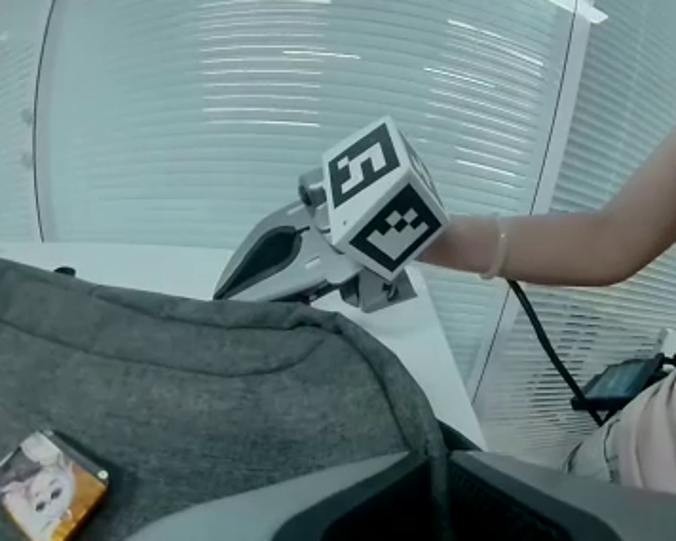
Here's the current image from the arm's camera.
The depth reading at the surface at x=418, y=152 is 44.9 cm.
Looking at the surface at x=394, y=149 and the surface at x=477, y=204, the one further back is the surface at x=477, y=204.
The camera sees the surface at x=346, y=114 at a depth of 44.9 cm.
